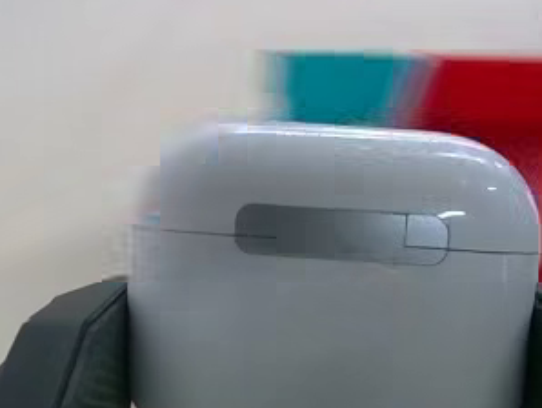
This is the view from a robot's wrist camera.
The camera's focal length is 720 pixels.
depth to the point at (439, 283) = 8.6 cm.
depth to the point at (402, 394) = 8.6 cm.
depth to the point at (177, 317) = 8.7 cm.
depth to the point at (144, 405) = 9.0 cm.
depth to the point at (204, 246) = 8.7 cm.
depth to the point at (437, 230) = 8.6 cm.
